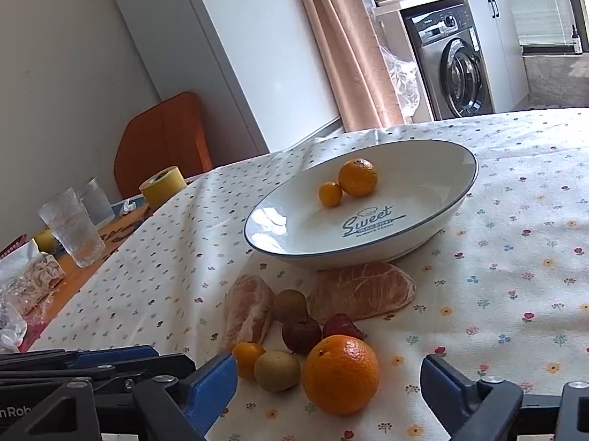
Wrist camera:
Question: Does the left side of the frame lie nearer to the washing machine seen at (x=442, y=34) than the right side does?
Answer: no

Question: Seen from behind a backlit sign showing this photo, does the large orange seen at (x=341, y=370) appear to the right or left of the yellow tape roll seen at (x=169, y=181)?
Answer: left

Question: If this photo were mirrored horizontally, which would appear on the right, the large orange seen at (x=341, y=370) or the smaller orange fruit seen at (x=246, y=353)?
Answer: the smaller orange fruit

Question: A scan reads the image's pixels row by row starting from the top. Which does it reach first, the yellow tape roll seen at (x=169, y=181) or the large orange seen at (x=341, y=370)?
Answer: the yellow tape roll

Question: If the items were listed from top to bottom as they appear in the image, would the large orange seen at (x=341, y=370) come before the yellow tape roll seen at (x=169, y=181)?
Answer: no

